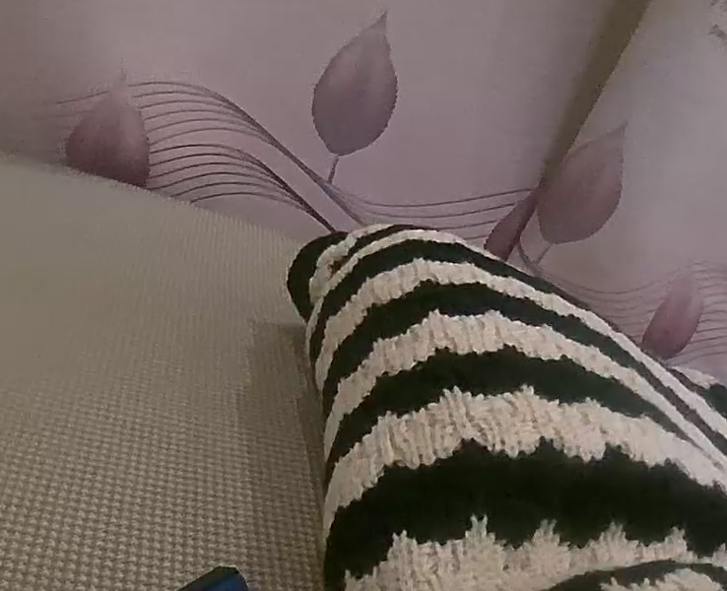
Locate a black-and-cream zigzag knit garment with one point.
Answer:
[534, 494]

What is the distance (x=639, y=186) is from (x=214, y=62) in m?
0.28

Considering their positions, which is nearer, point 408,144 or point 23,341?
point 23,341

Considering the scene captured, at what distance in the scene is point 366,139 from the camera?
47.1 cm

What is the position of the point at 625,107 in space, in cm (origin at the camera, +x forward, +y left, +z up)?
(43.6, -16.2, 12.4)

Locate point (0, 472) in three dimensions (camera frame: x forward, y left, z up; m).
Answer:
(0.166, 0.095, -0.041)

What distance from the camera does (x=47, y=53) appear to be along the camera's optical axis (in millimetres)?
399

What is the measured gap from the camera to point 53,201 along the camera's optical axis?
1.211 ft

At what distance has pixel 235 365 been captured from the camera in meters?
0.27

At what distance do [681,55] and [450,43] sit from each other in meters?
0.15

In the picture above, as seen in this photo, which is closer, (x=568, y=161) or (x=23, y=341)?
(x=23, y=341)

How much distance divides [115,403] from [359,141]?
29.4 cm

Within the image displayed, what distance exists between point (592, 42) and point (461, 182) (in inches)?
5.16

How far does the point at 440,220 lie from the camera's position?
1.630ft

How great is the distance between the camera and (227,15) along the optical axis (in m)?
0.42

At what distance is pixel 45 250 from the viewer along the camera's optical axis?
0.31 metres

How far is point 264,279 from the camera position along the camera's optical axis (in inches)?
14.97

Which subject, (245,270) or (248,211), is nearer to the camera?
(245,270)
